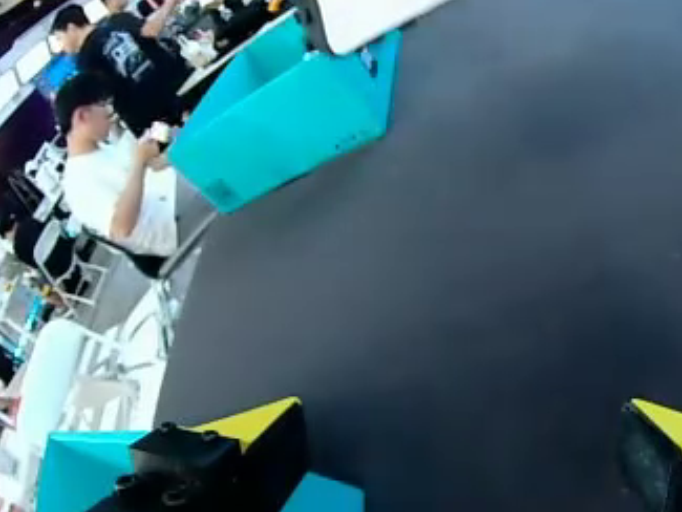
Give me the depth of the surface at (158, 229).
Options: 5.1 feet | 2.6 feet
5.1 feet
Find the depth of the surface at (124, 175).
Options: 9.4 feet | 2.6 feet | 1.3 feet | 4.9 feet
4.9 feet
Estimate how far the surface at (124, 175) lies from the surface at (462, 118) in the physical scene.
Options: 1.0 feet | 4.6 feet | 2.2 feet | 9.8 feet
4.6 feet
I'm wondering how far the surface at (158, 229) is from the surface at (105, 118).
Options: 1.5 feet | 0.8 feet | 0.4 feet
1.5 feet
